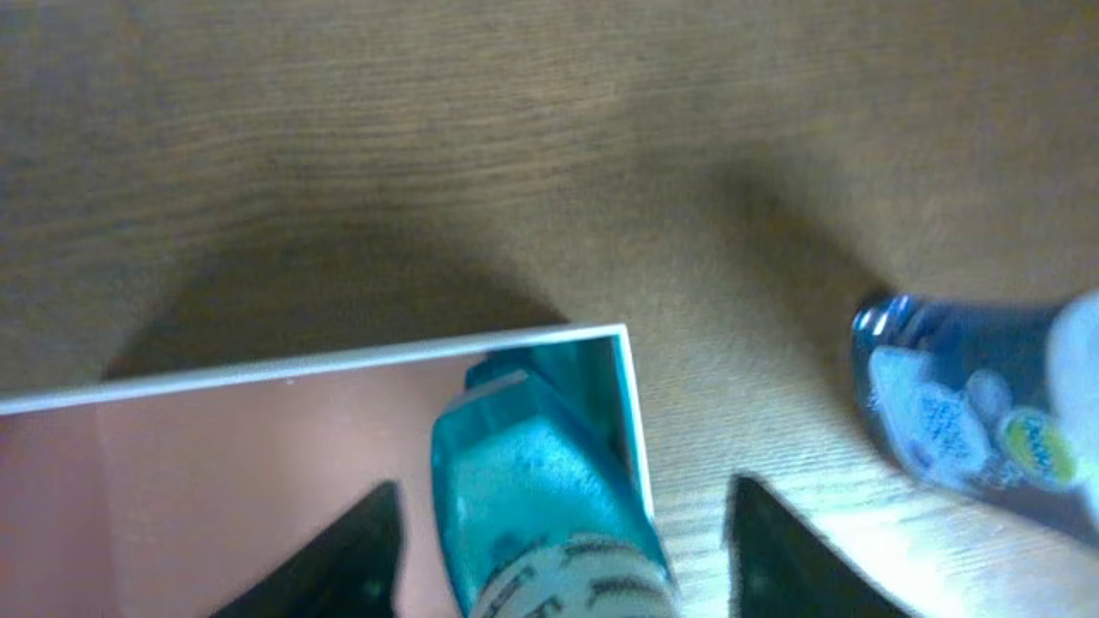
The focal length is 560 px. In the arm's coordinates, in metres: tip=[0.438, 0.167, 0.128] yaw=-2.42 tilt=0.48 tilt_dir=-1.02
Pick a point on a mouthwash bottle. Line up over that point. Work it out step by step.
Mouthwash bottle: at (546, 534)
Where the gripper would land: (543, 511)
Error right in the picture ≈ 0.000 m
Error up in the picture ≈ -0.003 m
Picture right, in the arm's axes = (cos(yaw), sin(yaw)) = (cos(-2.42), sin(-2.42)) = (-0.751, -0.661)
Picture up, in the arm's axes = (-sin(yaw), cos(yaw)) = (0.661, -0.751)
Move = error right * picture right + error up * picture up = 0.000 * (-0.751, -0.661) + (-0.003) * (0.661, -0.751) = (-0.002, 0.002) m
Goal = tip + move = (0.438, 0.167) + (-0.002, 0.002) = (0.436, 0.169) m
Length of the move = sqrt((-0.002)^2 + 0.002^2) = 0.003 m
Already lined up (within 0.02 m)? 0.003 < 0.02, so yes
